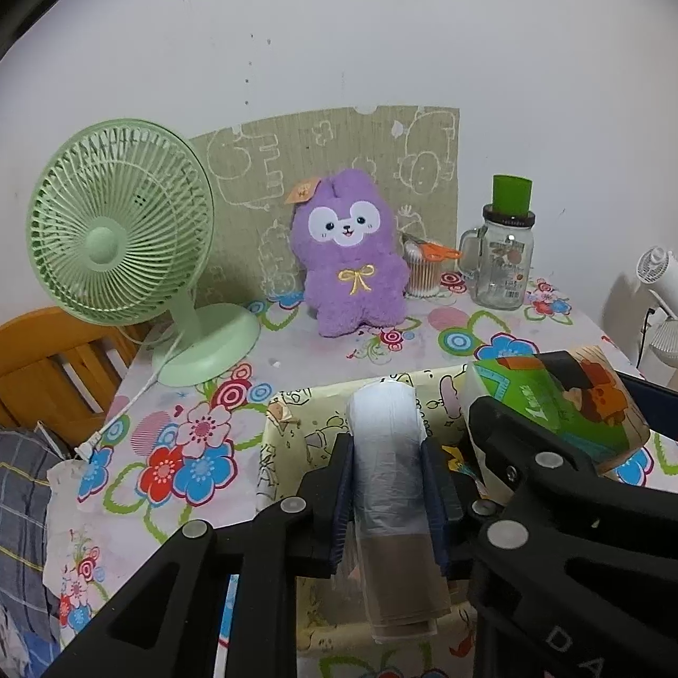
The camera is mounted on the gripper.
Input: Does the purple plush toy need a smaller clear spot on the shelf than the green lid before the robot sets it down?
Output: No.
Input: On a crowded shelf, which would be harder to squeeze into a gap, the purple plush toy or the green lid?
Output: The purple plush toy.
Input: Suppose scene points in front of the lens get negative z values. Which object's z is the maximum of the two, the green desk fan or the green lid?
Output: The green desk fan.
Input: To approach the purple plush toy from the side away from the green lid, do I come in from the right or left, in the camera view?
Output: Left.
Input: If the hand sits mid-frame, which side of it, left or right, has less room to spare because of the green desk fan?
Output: Left.
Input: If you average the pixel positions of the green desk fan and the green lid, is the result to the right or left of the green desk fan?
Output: Right.
